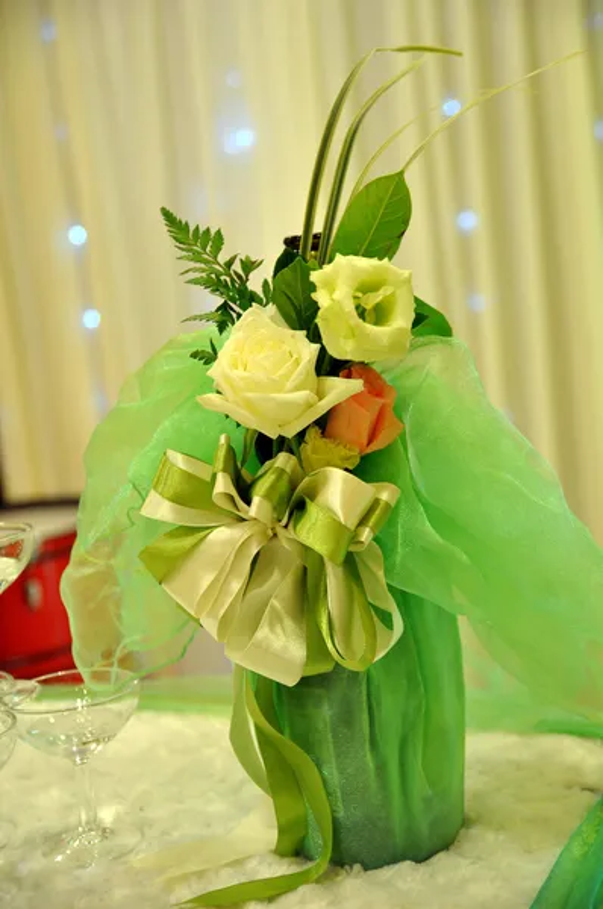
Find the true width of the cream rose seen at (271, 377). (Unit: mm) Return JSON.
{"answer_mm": 73}
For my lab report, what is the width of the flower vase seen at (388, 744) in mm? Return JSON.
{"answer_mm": 118}
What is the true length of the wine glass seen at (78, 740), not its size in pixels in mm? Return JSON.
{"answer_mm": 133}
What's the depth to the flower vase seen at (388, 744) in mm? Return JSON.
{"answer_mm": 1022}
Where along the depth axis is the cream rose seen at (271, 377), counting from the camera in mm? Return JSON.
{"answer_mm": 941}
